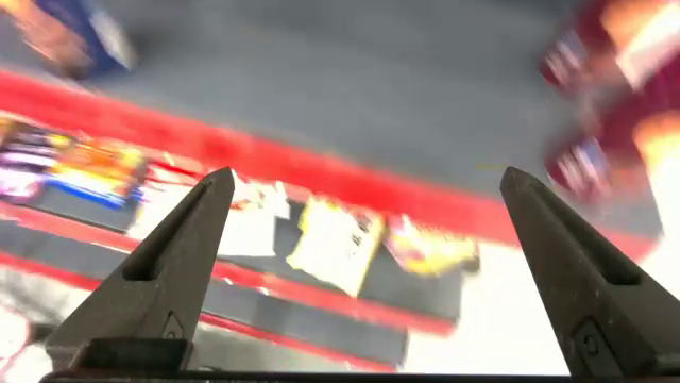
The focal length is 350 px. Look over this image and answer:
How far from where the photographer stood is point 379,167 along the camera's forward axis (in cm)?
27.7

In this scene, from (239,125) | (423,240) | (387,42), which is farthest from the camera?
(423,240)

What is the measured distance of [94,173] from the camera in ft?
2.202

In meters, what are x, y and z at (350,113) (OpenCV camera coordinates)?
(0.008, -0.070, 0.304)

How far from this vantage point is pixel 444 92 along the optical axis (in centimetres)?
33.7

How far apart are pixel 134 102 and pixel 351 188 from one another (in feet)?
0.617

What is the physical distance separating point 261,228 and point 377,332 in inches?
18.53

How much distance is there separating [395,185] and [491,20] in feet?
0.895

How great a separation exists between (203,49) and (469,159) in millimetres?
259

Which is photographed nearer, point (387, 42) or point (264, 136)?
point (264, 136)

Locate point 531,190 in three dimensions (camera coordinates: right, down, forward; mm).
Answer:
(61, -1, 112)

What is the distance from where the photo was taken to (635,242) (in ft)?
0.929

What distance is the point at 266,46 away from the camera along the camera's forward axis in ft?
1.107

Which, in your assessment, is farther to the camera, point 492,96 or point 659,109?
point 492,96

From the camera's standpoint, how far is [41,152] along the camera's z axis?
69.5cm

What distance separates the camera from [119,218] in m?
0.666

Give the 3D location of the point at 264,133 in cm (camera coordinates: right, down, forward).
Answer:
(-6.1, -4.8, 27.9)

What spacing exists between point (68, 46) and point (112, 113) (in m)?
0.055

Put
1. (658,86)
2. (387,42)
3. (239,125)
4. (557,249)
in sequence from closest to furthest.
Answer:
(557,249) < (658,86) < (239,125) < (387,42)

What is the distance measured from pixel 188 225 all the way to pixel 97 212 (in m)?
0.706

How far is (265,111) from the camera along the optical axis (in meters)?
0.291

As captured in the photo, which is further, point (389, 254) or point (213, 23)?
point (389, 254)

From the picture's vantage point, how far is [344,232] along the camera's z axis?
0.691 metres
